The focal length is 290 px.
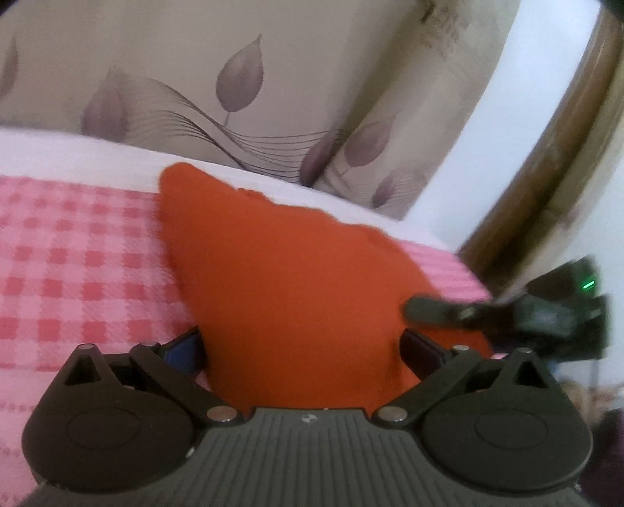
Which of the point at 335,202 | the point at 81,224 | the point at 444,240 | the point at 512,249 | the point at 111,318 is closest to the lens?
the point at 111,318

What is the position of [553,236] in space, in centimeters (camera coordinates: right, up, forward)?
(106.1, 10.5, 93.5)

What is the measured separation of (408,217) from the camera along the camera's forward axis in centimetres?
63.0

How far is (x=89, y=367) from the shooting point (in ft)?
0.230

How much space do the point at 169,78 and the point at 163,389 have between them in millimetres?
309

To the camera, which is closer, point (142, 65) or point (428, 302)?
point (428, 302)

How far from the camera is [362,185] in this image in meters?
0.446

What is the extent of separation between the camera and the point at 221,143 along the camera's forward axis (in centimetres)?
33.0

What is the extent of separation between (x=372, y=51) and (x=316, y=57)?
8.4 centimetres

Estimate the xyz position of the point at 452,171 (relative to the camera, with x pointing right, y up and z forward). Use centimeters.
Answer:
(32.7, 20.5, 59.4)

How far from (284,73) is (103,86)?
0.694 ft

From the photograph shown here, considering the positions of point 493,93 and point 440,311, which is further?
point 493,93

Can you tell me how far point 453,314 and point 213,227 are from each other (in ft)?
0.479

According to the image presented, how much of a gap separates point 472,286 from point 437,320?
0.423 meters

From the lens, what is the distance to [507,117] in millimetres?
534

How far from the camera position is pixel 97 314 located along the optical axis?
118 millimetres

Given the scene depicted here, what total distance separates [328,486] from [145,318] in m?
0.132

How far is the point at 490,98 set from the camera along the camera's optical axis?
471 millimetres

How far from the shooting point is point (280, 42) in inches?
10.40

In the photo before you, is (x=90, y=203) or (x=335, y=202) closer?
(x=90, y=203)

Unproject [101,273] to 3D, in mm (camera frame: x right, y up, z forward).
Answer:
(-120, -8, 136)

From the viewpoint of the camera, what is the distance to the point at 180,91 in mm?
258

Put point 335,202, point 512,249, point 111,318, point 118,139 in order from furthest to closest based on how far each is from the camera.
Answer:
1. point 512,249
2. point 335,202
3. point 118,139
4. point 111,318
